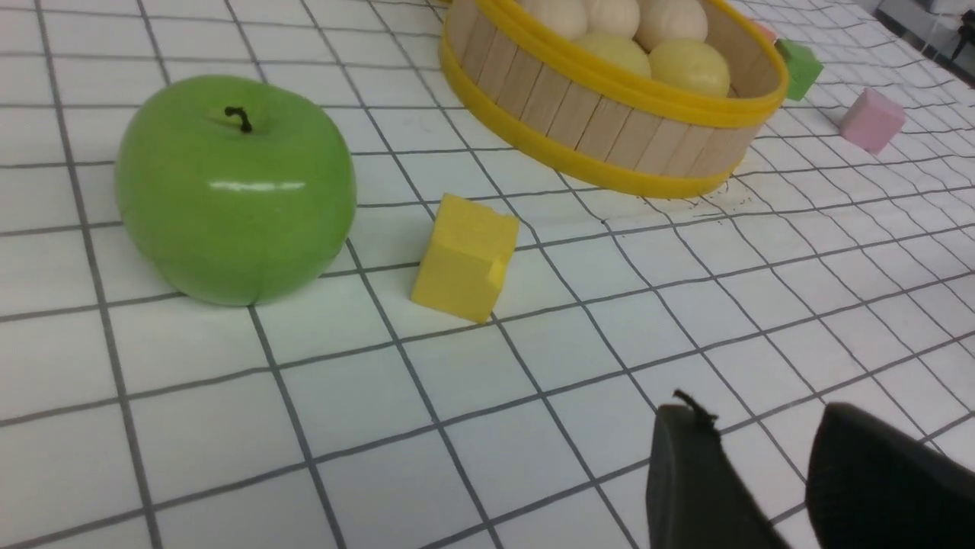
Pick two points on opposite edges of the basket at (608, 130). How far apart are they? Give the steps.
Real span ≈ 19.0 cm
Opposite edges: (458, 98), (783, 98)
Span in the image = 783 - 458 = 325 px
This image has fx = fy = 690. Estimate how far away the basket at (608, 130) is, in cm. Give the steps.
Depth = focal length * real span / span in the image = 690 * 19.0 / 325 = 40.3 cm
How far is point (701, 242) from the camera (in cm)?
38.6
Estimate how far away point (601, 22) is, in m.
0.435
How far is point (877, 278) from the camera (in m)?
0.422
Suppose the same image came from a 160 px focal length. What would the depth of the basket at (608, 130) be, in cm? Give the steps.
Depth = focal length * real span / span in the image = 160 * 19.0 / 325 = 9.4 cm
